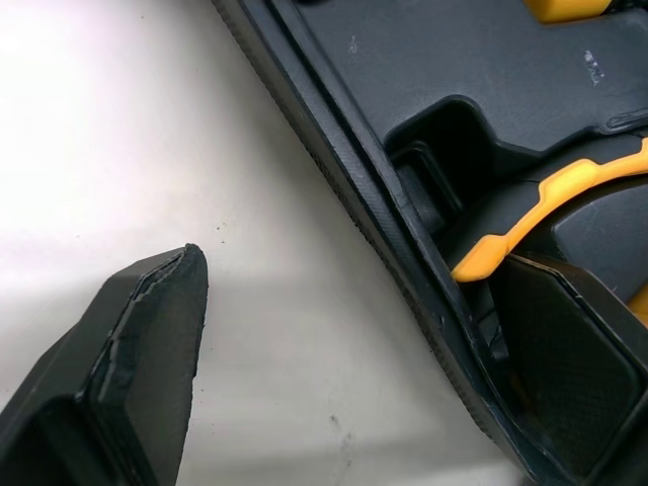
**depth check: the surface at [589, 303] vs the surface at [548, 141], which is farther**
the surface at [548, 141]

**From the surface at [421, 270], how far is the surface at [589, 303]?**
2.9 centimetres

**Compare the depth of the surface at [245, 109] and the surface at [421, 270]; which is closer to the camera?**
the surface at [421, 270]

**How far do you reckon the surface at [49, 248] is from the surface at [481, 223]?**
10.0 centimetres

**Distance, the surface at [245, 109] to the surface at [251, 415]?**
7.7 centimetres

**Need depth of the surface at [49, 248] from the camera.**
9.4 centimetres

